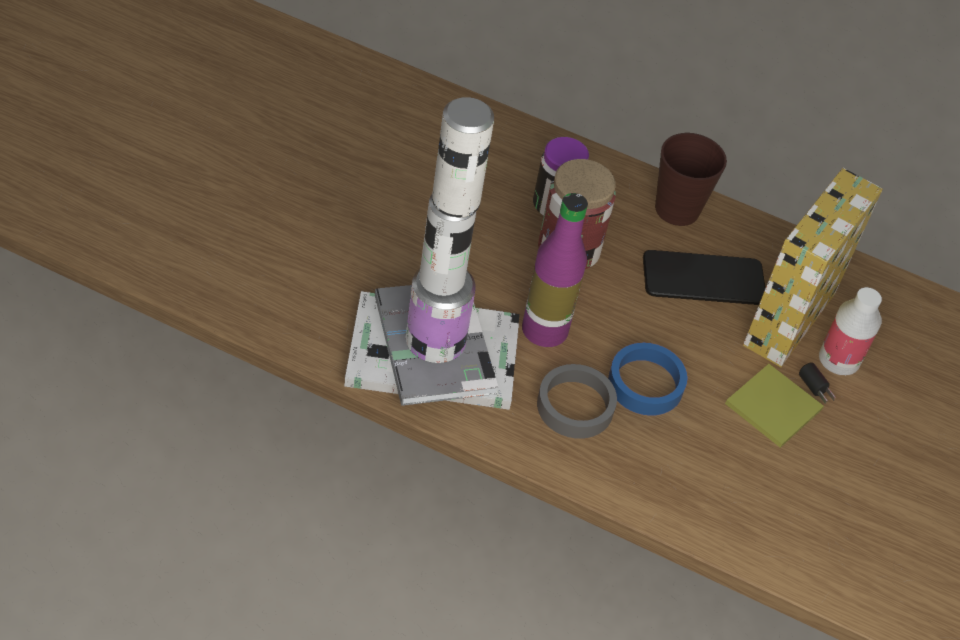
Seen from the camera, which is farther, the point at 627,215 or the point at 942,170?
the point at 942,170

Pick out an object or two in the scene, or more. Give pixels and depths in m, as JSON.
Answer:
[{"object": "bottle", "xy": [852, 333], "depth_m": 1.859}, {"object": "box", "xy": [811, 266], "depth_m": 1.779}]

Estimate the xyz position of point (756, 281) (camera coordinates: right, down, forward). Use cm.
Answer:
(36.6, -5.1, 199.5)

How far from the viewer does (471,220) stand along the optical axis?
165.4cm

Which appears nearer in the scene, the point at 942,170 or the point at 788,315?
the point at 788,315

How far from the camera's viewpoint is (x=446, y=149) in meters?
1.564

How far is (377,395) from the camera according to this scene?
181.5 cm

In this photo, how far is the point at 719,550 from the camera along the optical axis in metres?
1.731

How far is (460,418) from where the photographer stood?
5.931 ft

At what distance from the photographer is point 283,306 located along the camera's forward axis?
1886 mm

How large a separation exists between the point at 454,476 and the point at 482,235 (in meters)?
0.679

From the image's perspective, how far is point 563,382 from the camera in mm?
1860

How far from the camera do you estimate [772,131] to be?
10.548 ft

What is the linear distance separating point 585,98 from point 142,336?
3.620 ft

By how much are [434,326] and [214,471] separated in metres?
0.885

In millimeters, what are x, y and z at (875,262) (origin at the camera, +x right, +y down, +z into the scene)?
(538, -78, 2054)

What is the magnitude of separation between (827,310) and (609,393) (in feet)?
1.167

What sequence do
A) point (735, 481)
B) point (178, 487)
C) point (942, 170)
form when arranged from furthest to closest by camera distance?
point (942, 170)
point (178, 487)
point (735, 481)
